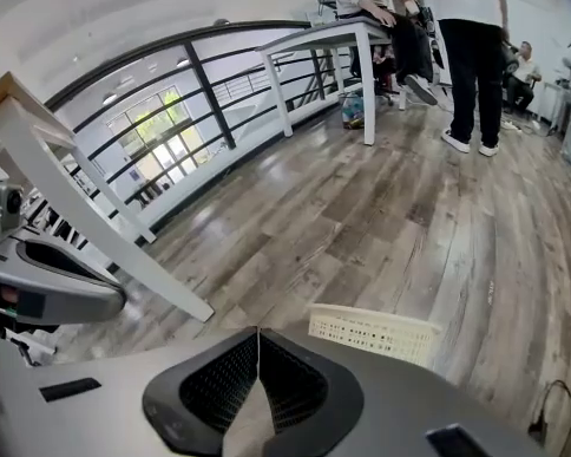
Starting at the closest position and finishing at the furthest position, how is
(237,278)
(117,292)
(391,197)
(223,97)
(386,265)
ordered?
(117,292) < (386,265) < (237,278) < (391,197) < (223,97)

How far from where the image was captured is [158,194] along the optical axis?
107.3cm

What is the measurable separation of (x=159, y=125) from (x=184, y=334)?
117.7cm

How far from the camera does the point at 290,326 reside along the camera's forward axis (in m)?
0.466

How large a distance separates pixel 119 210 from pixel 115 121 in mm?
591

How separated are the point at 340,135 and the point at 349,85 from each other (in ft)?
6.149

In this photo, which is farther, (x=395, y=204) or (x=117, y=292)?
(x=395, y=204)

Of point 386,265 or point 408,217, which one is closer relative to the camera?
point 386,265

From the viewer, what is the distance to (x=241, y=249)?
70.7 centimetres

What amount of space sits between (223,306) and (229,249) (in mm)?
251

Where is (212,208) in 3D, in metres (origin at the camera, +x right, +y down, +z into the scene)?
(-0.418, -0.121, 0.969)

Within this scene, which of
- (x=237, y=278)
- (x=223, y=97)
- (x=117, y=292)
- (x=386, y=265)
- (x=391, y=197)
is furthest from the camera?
(x=223, y=97)

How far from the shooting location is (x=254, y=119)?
1363mm

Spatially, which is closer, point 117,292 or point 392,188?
point 117,292

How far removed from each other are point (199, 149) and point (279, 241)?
35.88 inches

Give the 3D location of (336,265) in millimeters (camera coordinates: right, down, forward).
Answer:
(170, 118, 572)

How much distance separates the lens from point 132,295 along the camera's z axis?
643 millimetres

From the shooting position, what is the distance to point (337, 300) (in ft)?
1.614

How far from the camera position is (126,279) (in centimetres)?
72.3

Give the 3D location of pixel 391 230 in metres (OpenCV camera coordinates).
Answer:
(0.386, 0.005, 0.613)

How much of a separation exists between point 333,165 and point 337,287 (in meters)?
0.714

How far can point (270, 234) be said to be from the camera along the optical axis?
73.1 centimetres

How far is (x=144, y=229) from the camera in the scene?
83.4cm
